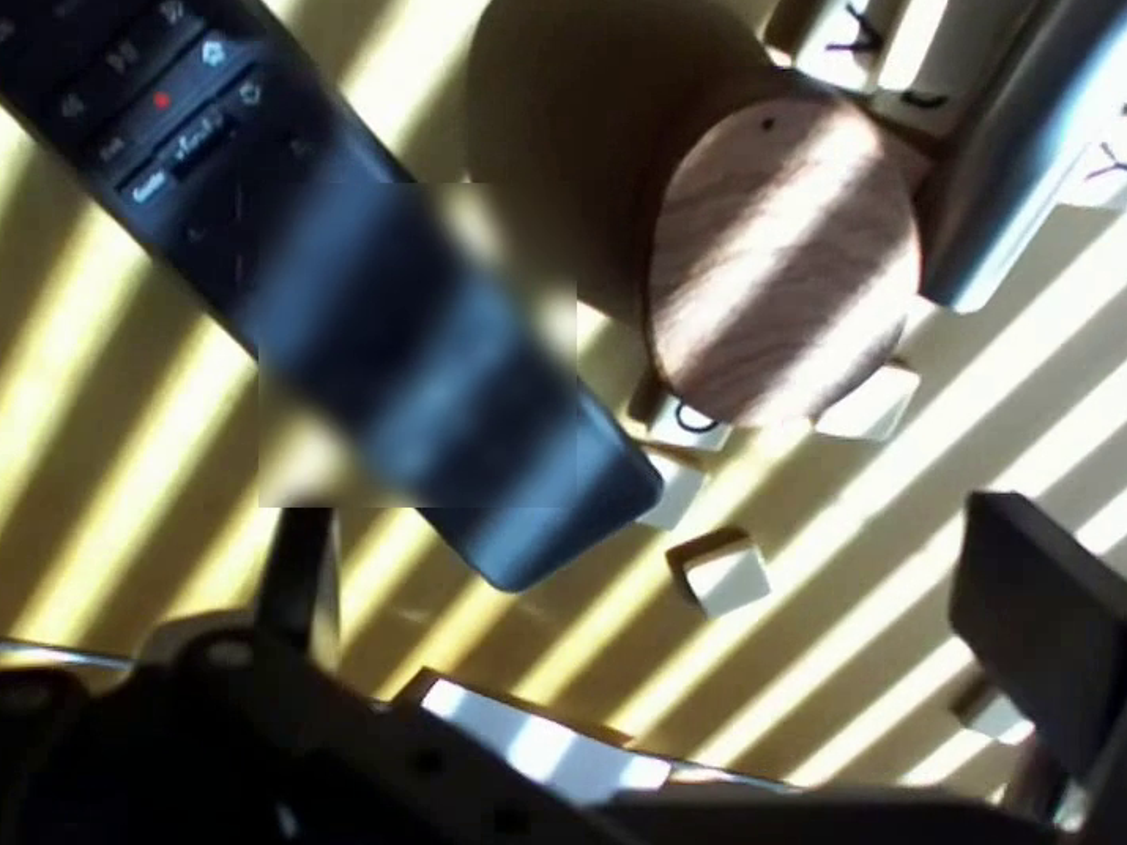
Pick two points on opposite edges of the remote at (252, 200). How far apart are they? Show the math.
Physical size ≈ 4.4 cm
Edges: (176, 270), (351, 110)
Size in the image = √((351 - 176)² + (270 - 110)²) = 237 px
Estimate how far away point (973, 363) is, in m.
0.266
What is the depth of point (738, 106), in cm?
20.4
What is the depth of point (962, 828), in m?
0.092
